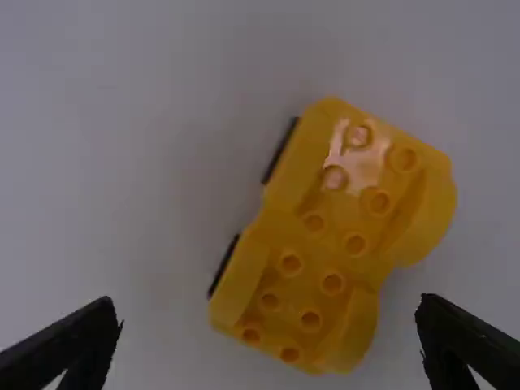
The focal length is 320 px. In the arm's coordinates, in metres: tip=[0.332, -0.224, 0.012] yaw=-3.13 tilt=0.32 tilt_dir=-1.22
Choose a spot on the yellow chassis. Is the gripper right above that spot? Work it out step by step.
Yellow chassis: at (330, 236)
Going straight down, the gripper lands at: (273, 289)
Gap right in the image ~ 0.019 m
Gap up in the image ~ 0.020 m
Image right, in the arm's axes = (cos(yaw), sin(yaw)) = (cos(-3.13), sin(-3.13)) = (-1.000, -0.012)
Image up, in the arm's axes = (-sin(yaw), cos(yaw)) = (0.012, -1.000)
Move = gap right * image right + gap up * image up = 0.019 * (-1.000, -0.012) + 0.020 * (0.012, -1.000) = (-0.019, -0.020) m
Target = tip + move = (0.332, -0.224) + (-0.019, -0.020) = (0.313, -0.244) m
Length of the move = sqrt((-0.019)**2 + (-0.020)**2) = 0.028 m
Lined up (within 0.02 m)? 0.028 >= 0.02, so no
